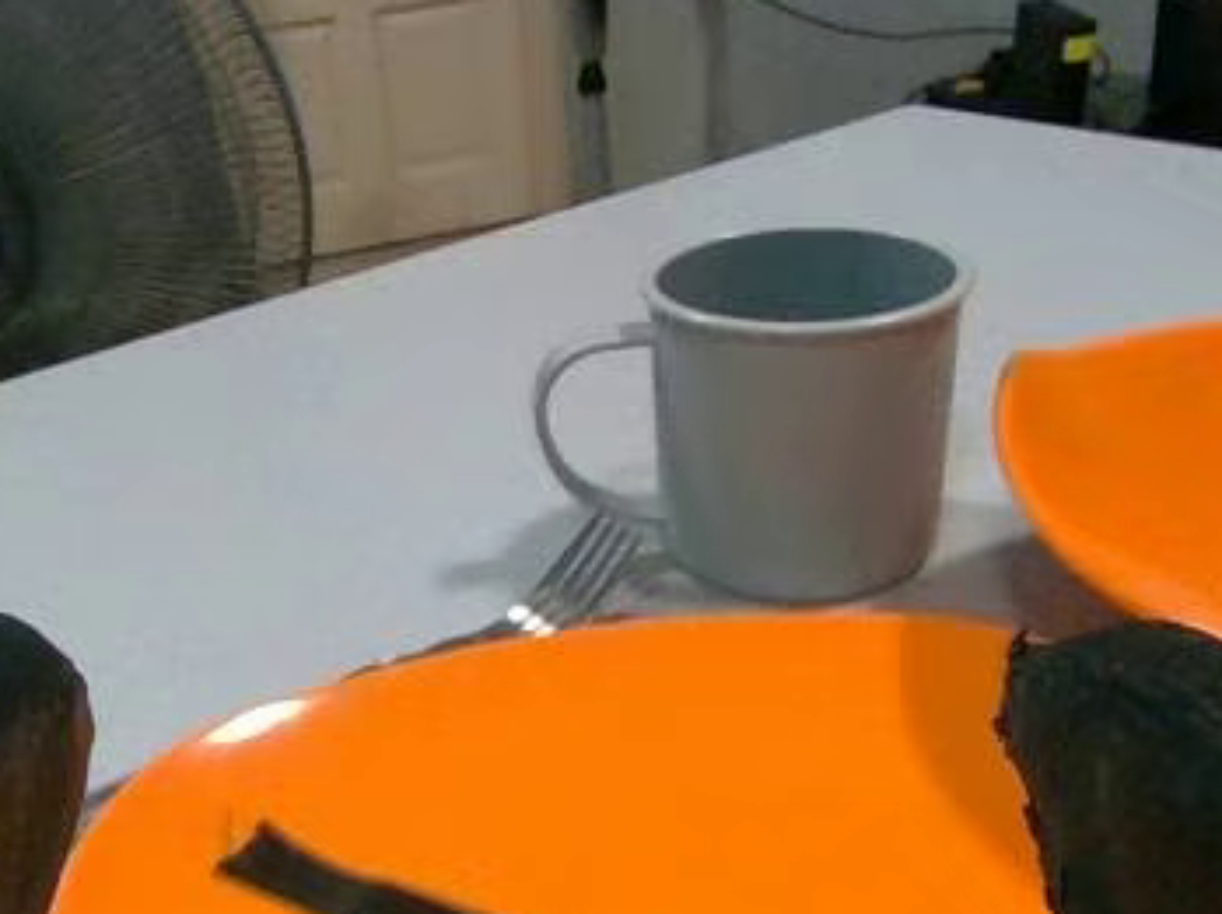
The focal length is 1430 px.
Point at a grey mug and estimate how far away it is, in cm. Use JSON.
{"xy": [803, 404], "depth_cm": 32.9}
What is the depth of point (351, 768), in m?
0.303
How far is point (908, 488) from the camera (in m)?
0.346
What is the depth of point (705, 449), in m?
0.349
